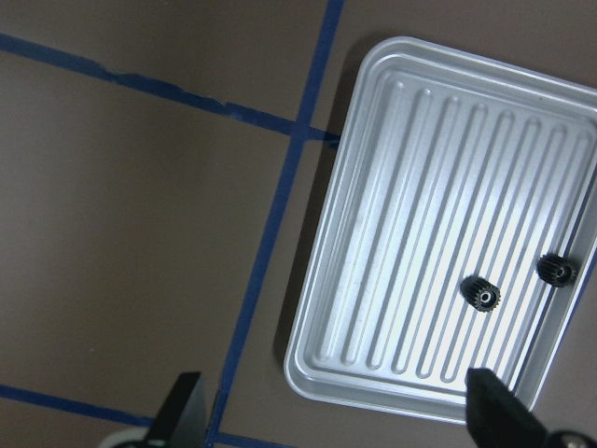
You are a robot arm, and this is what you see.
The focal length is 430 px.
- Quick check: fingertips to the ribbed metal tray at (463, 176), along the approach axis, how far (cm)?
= 15.4
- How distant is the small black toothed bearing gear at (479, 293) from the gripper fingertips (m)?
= 0.190
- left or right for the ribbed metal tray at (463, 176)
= right
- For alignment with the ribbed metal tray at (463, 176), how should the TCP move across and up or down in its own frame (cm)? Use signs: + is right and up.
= (10.2, 7.4)
